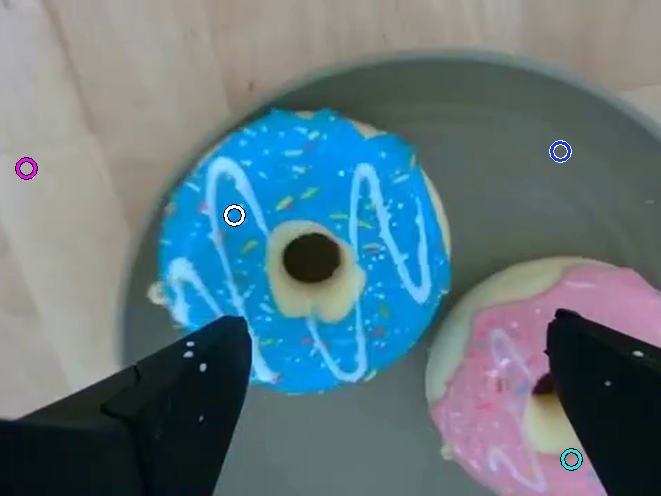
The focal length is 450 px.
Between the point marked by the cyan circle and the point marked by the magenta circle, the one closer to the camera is the point marked by the cyan circle.
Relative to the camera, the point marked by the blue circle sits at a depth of 5.3 inches.
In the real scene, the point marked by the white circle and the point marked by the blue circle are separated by 3.9 inches, point to point.
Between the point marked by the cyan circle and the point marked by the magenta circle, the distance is 7.9 inches.
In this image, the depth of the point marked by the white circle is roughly 4.7 inches.
